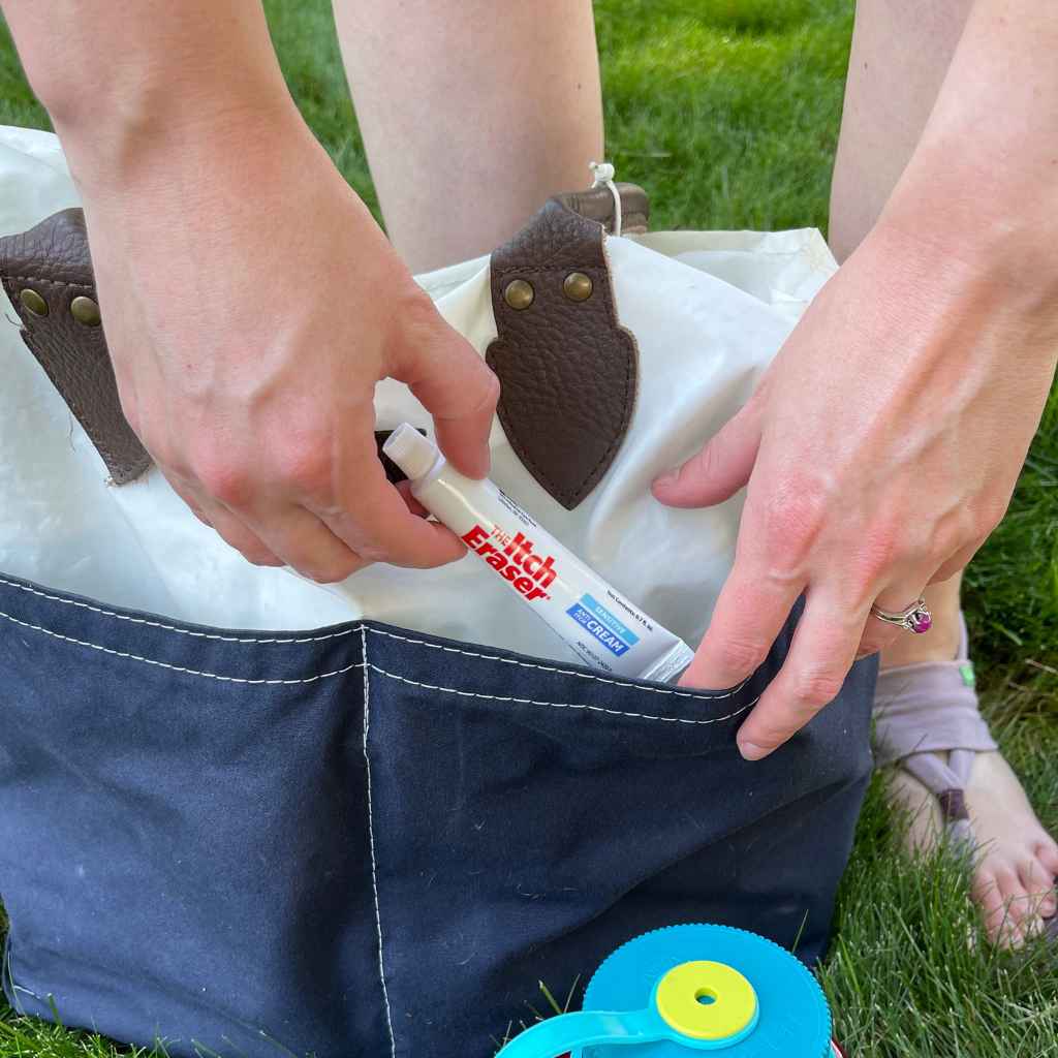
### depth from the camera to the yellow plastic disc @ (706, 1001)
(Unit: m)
0.491

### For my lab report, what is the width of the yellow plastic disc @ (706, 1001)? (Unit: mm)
27

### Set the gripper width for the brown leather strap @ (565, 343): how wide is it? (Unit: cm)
4.4

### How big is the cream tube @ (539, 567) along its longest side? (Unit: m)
0.110

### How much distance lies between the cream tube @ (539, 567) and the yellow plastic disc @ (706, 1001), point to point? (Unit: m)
0.133

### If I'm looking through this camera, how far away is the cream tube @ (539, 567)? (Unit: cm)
53.2

